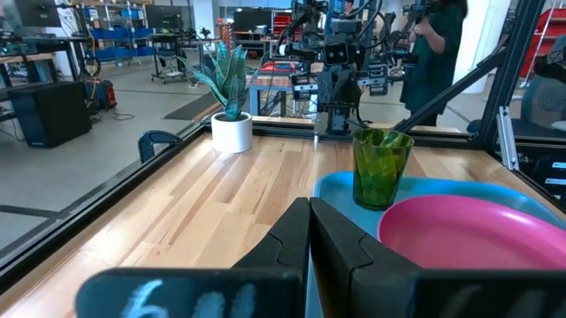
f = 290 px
Q: Give me the depth of point [66, 124]. Round it. Use a full sentence.
A: Point [66, 124] has a depth from the camera of 2.9 metres.
Q: What distance separates point [190, 252] from point [43, 184]? Round it. Use a full sentence.
A: The distance of point [190, 252] from point [43, 184] is about 2.5 metres.
Q: Quick one: point [200, 117] or point [131, 156], which is farther out from the camera? Use a full sentence.
A: In terms of distance to the camera, between point [131, 156] and point [200, 117] the larger belongs to point [200, 117].
Q: Point [315, 180] vs point [43, 184], which is nearer the lens? Use a full sentence.
A: Depth-wise, of point [315, 180] and point [43, 184], the nearer is point [315, 180].
Q: Looking at this photo, what's the depth of point [190, 252]? Round it. Use a full sentence.
A: The image puts point [190, 252] at a depth of 0.4 metres.
Q: Quick one: depth of point [338, 31]? Round it. Use a full sentence.
A: From where the picture was taken, point [338, 31] is about 0.6 metres away.
Q: How far is point [315, 180] to point [338, 31]? Round it. Use a full sentence.
A: The 3D distance between point [315, 180] and point [338, 31] comes to 0.3 metres.
Q: Not the pixel distance, the real one: how far is point [200, 117] from point [66, 124]? Round it. Use a full sentence.
A: Taking depth into account, point [200, 117] and point [66, 124] are 1.4 metres apart.
